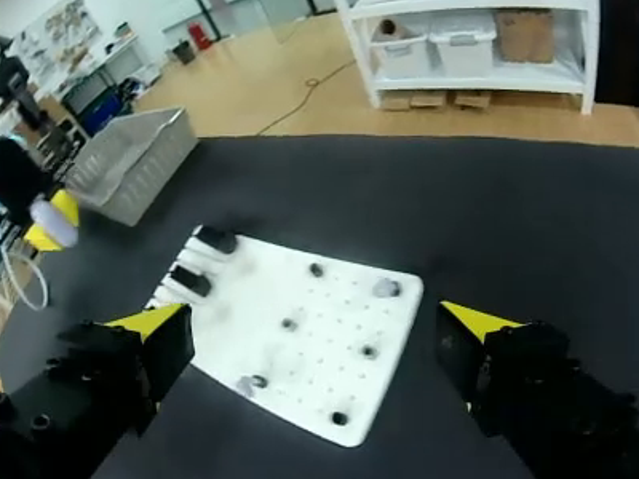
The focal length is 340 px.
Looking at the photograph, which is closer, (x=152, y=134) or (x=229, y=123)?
(x=152, y=134)

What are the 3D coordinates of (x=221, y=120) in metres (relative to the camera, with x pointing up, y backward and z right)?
(0.875, -2.346, -0.744)

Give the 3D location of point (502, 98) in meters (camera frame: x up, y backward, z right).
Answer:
(0.691, -1.428, 0.937)

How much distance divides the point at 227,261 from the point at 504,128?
1.433 m

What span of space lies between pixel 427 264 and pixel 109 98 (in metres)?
4.169

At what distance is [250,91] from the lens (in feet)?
8.092

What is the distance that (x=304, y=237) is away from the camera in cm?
37.4

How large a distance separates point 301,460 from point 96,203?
19.32 inches

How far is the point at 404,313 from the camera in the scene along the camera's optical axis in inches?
10.91

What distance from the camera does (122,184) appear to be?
1.561 ft

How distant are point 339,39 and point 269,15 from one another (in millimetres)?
1093

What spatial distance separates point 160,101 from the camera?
319.6cm

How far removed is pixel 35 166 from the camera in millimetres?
280

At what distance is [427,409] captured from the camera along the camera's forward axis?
22.9 centimetres

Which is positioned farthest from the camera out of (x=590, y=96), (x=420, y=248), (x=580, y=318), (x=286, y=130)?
(x=286, y=130)

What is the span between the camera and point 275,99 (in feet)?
7.305

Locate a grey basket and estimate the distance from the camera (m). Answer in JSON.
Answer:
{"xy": [141, 157], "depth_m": 0.495}

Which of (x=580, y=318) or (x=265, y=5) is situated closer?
(x=580, y=318)
